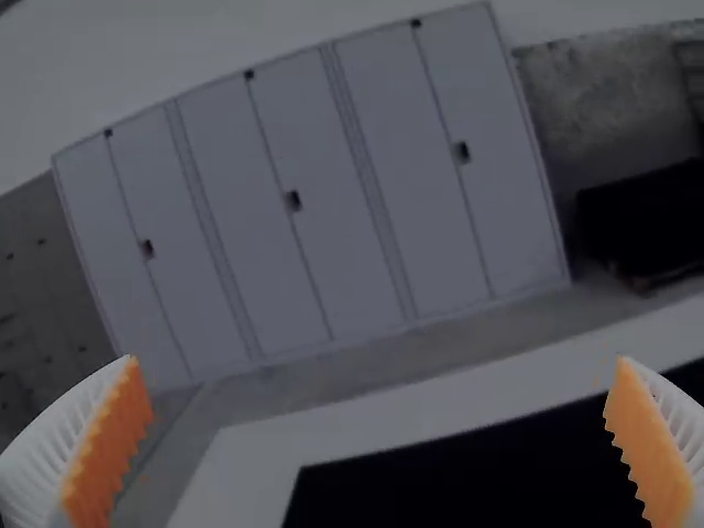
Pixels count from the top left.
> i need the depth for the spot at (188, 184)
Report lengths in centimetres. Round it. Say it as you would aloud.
three hundred forty-four centimetres
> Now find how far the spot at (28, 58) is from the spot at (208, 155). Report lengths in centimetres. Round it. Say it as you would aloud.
two hundred nineteen centimetres
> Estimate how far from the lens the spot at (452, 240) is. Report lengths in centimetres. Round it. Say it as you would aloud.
three hundred forty-seven centimetres
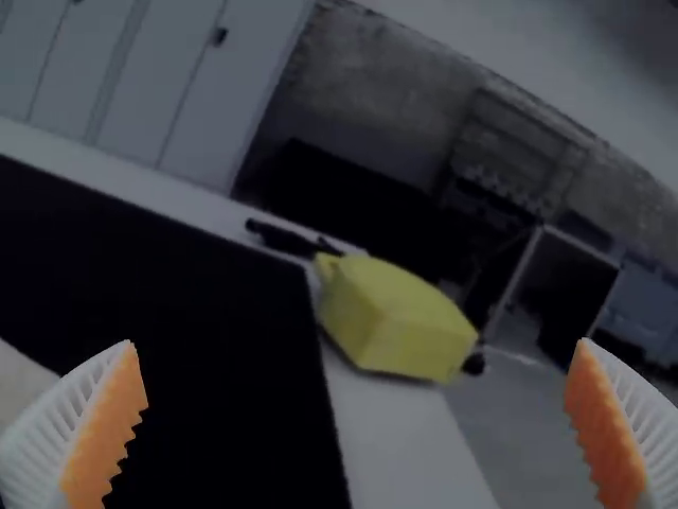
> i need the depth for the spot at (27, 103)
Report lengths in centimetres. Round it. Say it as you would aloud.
three hundred ten centimetres
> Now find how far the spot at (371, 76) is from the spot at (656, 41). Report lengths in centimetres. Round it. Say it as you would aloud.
two hundred sixty-three centimetres
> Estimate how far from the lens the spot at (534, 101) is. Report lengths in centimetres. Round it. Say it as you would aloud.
four hundred fifteen centimetres
